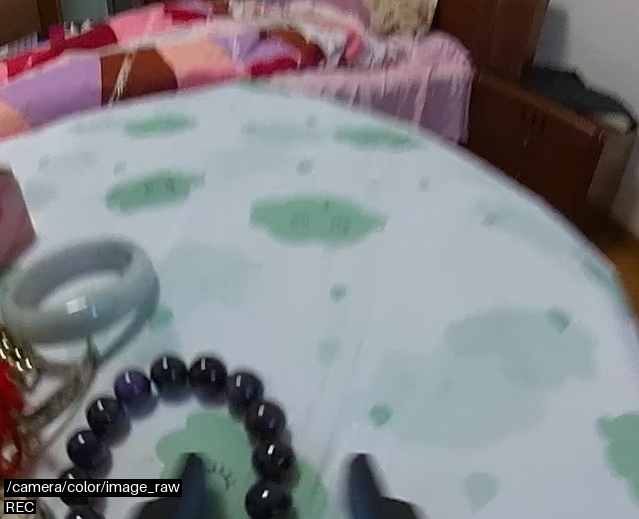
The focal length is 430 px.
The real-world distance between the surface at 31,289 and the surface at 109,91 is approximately 84.0 centimetres.
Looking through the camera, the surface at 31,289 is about 17.1 centimetres away.
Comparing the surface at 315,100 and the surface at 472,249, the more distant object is the surface at 315,100.
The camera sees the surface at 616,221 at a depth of 142.9 centimetres.
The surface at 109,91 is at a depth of 83.5 centimetres.
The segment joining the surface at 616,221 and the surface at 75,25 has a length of 256.4 centimetres.
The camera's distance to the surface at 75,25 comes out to 170.0 centimetres.
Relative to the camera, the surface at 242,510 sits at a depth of 10.6 centimetres.
